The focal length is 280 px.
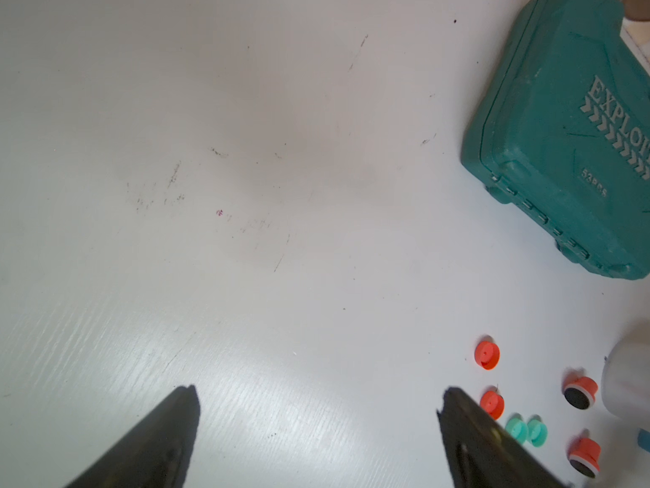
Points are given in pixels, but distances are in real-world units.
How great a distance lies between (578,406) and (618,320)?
0.129m

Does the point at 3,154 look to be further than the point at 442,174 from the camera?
No

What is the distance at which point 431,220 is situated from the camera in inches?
10.77

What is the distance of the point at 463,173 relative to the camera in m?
0.284

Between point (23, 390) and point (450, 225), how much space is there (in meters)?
0.352

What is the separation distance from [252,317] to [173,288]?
0.202ft

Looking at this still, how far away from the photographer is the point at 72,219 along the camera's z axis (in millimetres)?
182

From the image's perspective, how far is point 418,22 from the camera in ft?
0.851

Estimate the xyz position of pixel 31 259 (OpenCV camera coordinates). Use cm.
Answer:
(-18.8, 0.9, 17.6)

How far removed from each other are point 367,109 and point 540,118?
5.72 inches

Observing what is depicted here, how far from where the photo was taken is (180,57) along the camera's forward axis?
19.8 cm

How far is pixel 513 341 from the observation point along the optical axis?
1.038ft

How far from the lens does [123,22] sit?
186 mm

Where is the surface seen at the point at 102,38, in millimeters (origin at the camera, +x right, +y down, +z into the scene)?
(-148, -128, 183)

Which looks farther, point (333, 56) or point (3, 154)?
point (333, 56)

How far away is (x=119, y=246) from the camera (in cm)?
19.1

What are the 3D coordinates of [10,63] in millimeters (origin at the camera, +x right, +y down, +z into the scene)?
(-193, -104, 168)

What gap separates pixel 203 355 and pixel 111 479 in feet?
0.537

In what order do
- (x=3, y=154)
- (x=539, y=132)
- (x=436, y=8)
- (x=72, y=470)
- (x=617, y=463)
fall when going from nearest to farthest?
(x=3, y=154) < (x=72, y=470) < (x=539, y=132) < (x=436, y=8) < (x=617, y=463)

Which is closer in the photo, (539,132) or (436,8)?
(539,132)

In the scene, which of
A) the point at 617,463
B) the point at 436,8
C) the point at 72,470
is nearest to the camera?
the point at 72,470

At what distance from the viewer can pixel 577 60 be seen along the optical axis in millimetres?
252

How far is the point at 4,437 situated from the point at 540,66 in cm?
46.7
